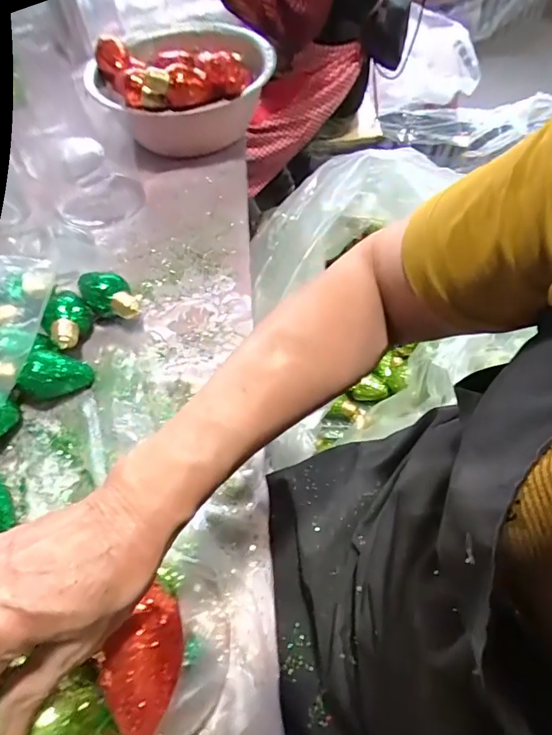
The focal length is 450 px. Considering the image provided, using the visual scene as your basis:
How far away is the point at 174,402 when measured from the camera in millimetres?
490

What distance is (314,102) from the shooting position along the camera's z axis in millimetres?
965

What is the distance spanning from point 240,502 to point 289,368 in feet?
0.703

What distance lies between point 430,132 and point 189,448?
4.711 ft

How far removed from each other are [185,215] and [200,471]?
0.504 meters

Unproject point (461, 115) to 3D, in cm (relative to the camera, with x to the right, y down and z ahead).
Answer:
(58.2, -78.8, 142.2)

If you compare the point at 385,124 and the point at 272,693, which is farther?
the point at 385,124

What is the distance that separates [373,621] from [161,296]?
429 mm

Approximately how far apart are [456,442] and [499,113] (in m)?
1.460

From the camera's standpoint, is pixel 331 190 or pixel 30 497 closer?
pixel 30 497

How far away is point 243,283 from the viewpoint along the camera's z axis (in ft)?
1.920

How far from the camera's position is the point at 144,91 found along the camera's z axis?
0.621 metres

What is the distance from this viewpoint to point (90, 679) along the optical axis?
0.805 feet

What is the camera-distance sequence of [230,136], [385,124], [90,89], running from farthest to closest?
[385,124] → [230,136] → [90,89]

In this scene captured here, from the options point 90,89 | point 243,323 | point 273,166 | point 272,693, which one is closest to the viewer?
point 272,693

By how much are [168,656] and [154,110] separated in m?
0.663

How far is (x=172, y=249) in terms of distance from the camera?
61.6 centimetres

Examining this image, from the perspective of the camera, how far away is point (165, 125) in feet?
2.350

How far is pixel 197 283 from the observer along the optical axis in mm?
582

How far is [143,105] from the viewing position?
0.638 meters

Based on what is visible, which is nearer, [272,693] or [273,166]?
[272,693]

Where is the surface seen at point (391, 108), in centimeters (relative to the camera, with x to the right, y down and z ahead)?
(36.2, -81.5, 143.1)

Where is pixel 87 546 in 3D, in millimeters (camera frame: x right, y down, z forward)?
(-88, 83, 211)
